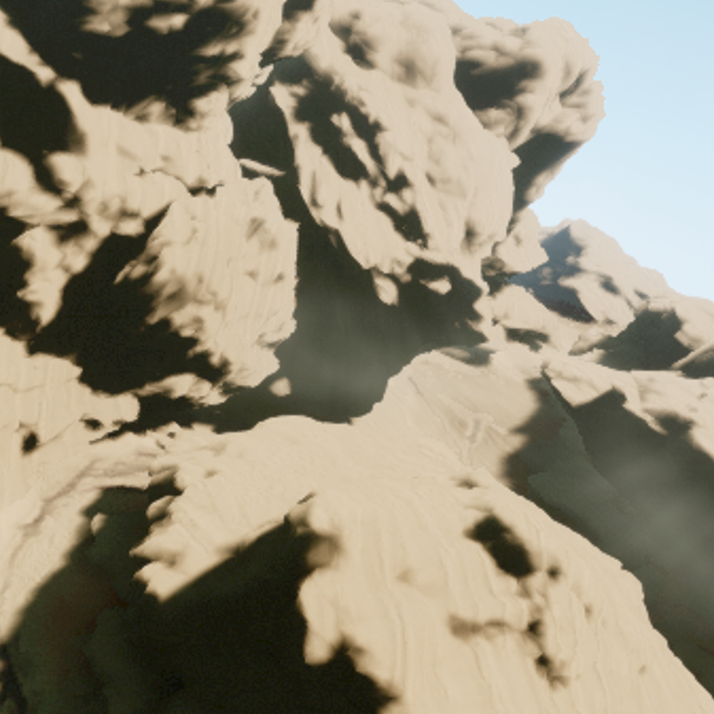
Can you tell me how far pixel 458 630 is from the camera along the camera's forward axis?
25216mm

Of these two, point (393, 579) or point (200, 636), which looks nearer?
point (393, 579)

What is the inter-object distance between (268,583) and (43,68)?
32.0 m

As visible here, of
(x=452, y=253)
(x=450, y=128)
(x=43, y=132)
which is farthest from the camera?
(x=450, y=128)

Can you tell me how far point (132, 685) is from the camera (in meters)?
27.9

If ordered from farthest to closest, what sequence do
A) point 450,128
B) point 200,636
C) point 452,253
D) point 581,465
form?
point 581,465, point 450,128, point 452,253, point 200,636

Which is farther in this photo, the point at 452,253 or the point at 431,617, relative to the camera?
the point at 452,253

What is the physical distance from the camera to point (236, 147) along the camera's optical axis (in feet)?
217

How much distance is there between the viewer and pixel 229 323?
166 feet

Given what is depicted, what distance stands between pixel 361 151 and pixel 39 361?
34628mm

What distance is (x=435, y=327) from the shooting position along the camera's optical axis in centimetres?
6086

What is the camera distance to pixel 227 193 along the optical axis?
1978 inches

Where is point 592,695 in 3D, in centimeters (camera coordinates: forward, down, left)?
(2744, 1322, -930)

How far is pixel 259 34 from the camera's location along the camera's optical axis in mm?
44030

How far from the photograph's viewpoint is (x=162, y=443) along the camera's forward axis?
49465 millimetres

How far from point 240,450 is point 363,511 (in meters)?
14.9

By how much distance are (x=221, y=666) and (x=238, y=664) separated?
0.63m

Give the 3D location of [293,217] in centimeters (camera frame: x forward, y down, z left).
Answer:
(5872, -1239, 548)

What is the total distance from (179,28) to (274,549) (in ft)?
105

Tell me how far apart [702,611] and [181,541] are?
37.5 metres

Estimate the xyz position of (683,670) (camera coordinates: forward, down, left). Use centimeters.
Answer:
(3592, 1614, -1700)

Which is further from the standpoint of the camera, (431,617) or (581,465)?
(581,465)

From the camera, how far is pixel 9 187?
127 feet
